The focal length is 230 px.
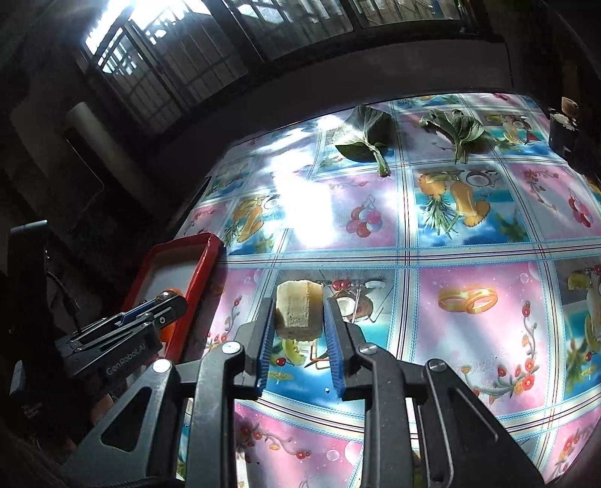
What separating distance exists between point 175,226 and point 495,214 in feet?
1.83

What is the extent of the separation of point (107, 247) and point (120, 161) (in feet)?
2.31

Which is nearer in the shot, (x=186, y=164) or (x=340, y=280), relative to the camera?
(x=340, y=280)

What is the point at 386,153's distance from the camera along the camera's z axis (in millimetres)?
301

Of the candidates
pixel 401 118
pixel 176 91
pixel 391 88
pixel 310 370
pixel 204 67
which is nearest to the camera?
pixel 310 370

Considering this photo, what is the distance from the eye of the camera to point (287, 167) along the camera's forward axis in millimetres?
400

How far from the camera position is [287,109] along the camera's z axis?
3.712 ft

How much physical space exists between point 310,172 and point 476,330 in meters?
0.32

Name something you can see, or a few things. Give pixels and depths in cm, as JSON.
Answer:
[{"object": "pale cube", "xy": [299, 309], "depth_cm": 12.1}, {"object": "tablecloth", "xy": [470, 262], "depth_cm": 16.0}]

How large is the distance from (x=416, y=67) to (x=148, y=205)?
2.08 meters

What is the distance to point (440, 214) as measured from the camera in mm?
201

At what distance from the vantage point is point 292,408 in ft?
0.51

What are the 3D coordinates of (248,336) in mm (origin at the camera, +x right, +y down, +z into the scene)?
(-20, 37, 89)

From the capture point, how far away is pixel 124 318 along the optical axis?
14.2 centimetres

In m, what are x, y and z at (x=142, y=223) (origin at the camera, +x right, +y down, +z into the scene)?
(-1.245, -0.189, 1.544)

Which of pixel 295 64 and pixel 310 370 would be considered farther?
pixel 295 64

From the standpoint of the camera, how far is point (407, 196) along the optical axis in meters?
0.24

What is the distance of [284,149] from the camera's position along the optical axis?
440 millimetres
